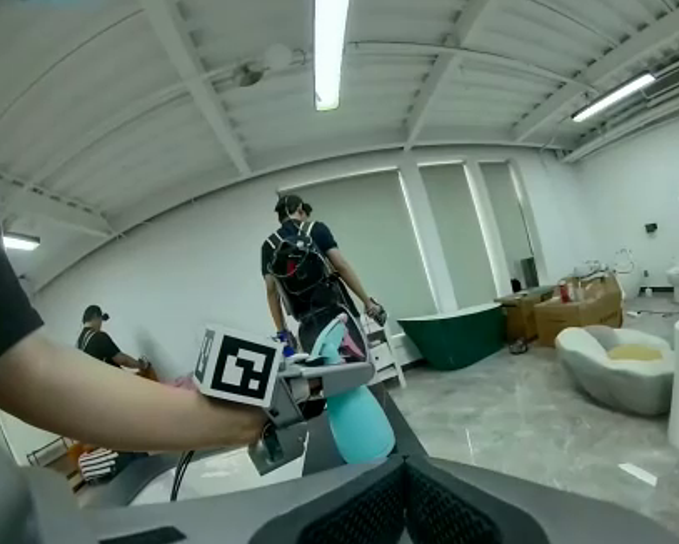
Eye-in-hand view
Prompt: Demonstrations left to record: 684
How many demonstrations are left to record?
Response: 684 demonstrations

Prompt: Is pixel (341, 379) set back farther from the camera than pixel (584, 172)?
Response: no

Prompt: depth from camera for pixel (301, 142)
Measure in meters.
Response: 2.95 m

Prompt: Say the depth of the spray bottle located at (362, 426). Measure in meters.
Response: 0.29 m

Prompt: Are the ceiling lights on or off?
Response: The ceiling lights are on.

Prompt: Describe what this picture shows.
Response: A wide-angle view of a bright room shows an arm with a gripper device and a marker cube by a light blue bottle, with two people in caps, a bathtub, cardboard boxes and a pale rounded chair further back.

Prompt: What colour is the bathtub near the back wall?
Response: The bathtub is dark green on the outside.

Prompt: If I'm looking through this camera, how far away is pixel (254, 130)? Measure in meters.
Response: 2.56 m

